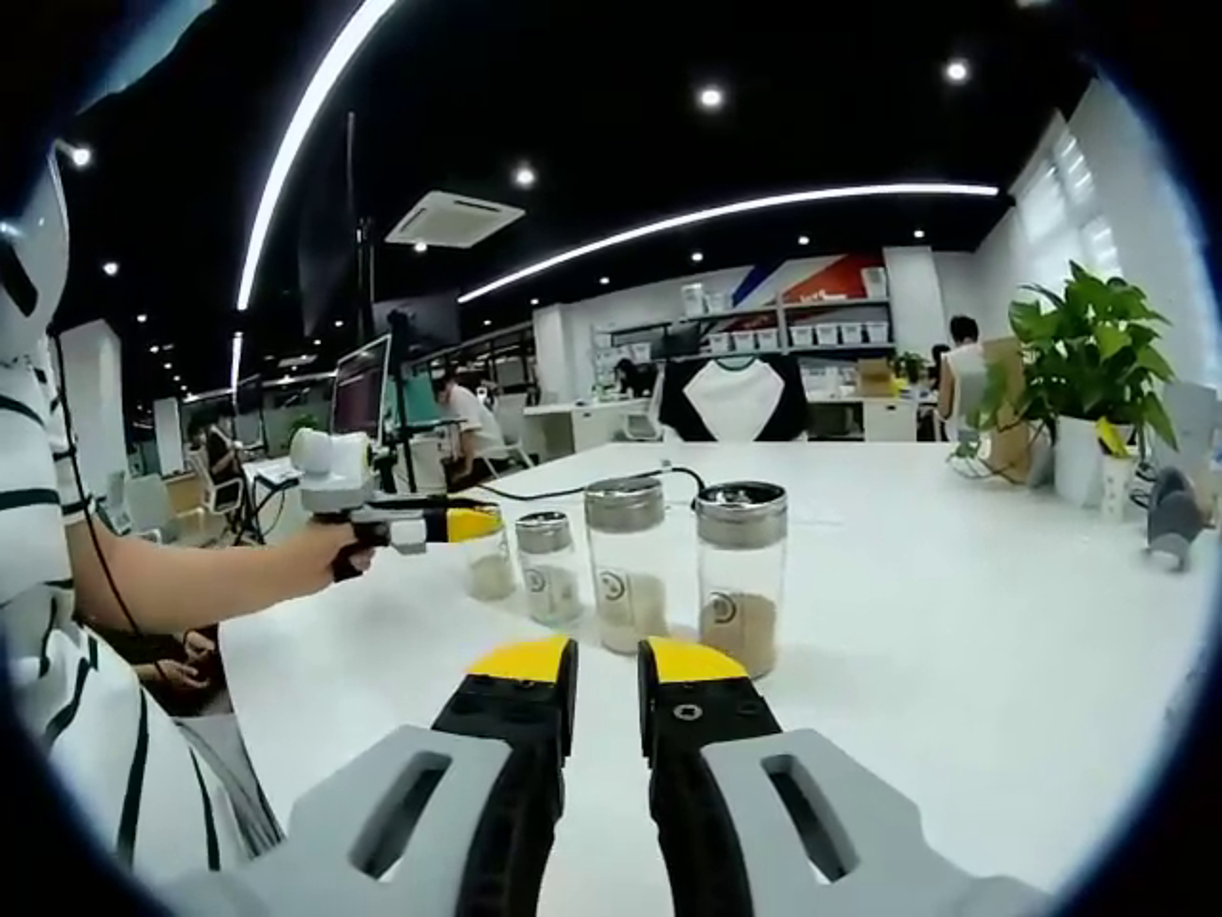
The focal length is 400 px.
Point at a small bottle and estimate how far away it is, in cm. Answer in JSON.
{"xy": [545, 535], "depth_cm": 30.7}
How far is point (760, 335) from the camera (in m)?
4.733
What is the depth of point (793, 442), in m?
1.032
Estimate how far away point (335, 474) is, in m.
0.290
